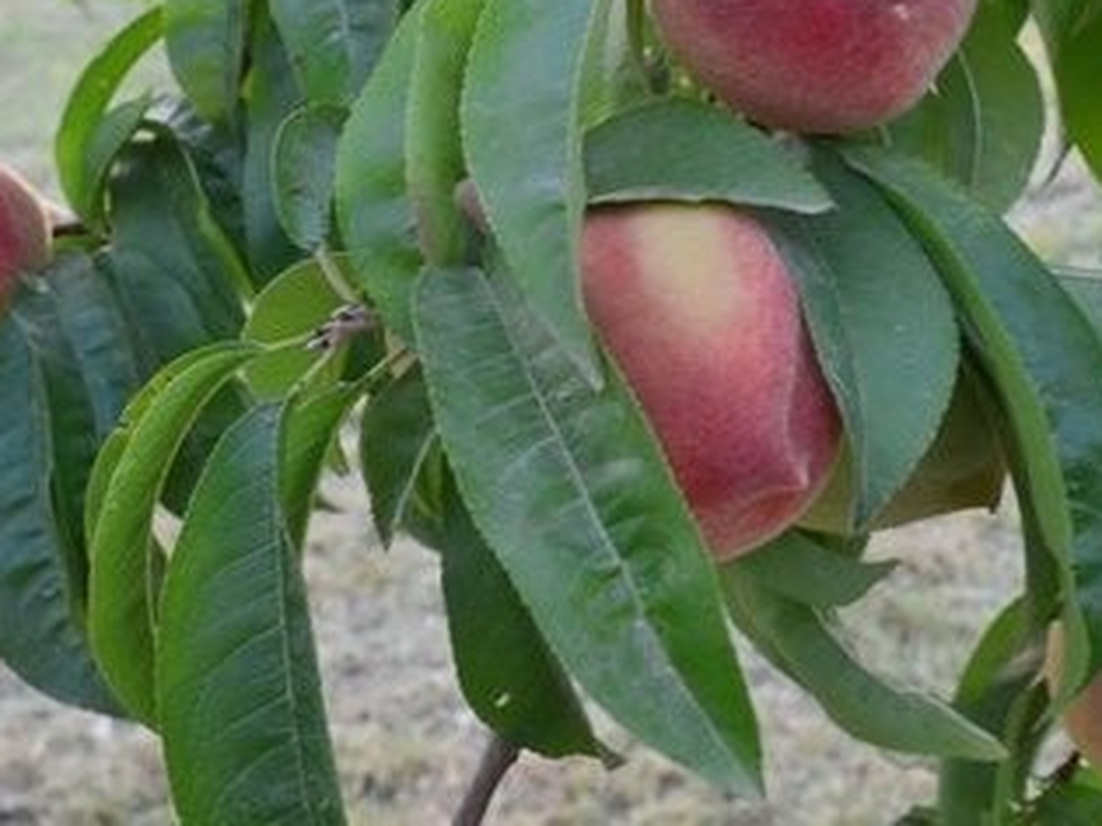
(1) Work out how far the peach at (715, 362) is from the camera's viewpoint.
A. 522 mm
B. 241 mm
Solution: A.
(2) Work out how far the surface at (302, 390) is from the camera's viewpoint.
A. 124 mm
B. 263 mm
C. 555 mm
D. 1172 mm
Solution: C.
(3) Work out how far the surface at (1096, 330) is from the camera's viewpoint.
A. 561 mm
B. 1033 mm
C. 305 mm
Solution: A.
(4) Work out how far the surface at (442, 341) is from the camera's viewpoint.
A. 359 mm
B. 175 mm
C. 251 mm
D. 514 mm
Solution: D.
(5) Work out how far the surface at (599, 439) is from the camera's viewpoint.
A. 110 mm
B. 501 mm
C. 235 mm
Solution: B.
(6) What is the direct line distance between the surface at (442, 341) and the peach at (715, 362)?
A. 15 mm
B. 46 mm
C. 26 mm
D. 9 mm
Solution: B.
